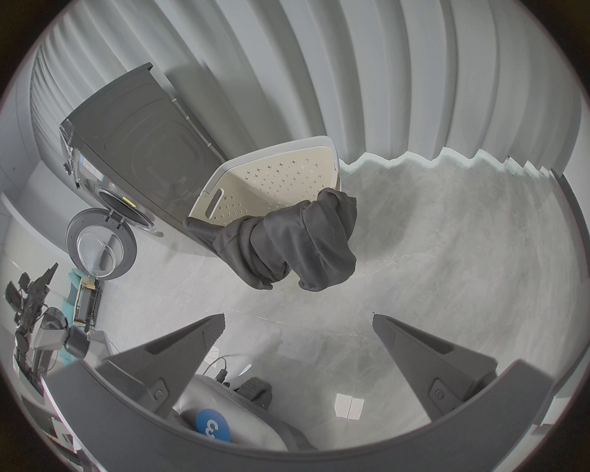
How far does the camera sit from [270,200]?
61.1cm

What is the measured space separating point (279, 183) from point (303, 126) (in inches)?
13.50

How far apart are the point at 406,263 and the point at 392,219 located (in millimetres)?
183

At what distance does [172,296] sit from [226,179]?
2.714 feet

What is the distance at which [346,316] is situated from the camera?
46.0 centimetres

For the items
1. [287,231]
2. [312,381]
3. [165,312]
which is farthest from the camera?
[165,312]

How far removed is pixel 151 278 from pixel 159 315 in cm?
40.0

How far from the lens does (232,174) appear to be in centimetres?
50.4

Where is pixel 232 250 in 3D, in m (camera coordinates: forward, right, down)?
(0.304, -0.125, 0.030)

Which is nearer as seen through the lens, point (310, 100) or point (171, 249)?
point (310, 100)

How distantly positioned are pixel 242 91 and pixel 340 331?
99.6 cm

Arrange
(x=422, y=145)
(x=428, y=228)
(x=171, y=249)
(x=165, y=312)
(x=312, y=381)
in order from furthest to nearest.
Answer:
(x=171, y=249) > (x=165, y=312) > (x=422, y=145) > (x=428, y=228) > (x=312, y=381)

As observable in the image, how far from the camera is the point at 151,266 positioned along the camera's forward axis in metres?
1.07

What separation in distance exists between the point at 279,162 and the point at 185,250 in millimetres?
769

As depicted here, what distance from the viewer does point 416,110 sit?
18.03 inches

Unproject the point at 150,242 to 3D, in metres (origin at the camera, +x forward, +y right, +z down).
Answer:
(1.295, -1.504, 0.070)

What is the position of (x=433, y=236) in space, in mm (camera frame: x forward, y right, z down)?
(467, 494, 4)

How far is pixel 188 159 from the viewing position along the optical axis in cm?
53.8

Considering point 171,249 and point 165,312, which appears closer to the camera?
point 165,312

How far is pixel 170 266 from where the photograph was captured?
36.97 inches

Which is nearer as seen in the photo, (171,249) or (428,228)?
(428,228)

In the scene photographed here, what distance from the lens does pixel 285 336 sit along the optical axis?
1.624 feet

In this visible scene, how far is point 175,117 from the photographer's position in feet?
1.47
